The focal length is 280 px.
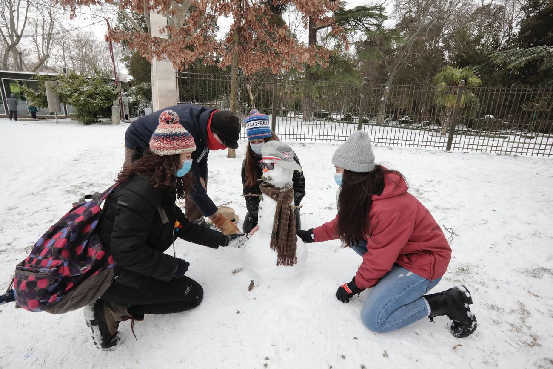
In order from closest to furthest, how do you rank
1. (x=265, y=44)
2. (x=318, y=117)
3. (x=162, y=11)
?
(x=162, y=11), (x=265, y=44), (x=318, y=117)

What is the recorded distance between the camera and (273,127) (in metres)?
9.02

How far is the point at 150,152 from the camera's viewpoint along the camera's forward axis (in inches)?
76.9

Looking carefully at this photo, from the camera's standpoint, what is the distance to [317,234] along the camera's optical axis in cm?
250

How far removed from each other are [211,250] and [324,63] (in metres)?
5.36

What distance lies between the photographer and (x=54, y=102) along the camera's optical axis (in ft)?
45.1

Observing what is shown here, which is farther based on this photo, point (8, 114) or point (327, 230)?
point (8, 114)

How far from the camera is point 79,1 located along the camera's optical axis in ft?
16.7

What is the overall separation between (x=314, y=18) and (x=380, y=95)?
5.99 meters

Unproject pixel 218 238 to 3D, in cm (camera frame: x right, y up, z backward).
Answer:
(-50, -47, -239)

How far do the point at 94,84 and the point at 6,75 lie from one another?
20.2 ft

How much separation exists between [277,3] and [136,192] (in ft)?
17.3

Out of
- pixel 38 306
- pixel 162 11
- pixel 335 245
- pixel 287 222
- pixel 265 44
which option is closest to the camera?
pixel 38 306

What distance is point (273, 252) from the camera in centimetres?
231

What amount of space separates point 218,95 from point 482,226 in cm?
876

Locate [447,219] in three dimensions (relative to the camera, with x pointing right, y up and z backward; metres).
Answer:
(2.47, -0.50, -4.02)

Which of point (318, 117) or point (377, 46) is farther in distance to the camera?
point (377, 46)

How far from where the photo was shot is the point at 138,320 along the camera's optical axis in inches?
80.2

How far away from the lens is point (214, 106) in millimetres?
9024

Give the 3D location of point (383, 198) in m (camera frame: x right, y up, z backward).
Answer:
(0.75, -0.10, -1.95)

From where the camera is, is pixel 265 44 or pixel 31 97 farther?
pixel 31 97

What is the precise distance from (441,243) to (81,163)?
7583 mm

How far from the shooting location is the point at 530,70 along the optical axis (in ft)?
52.5
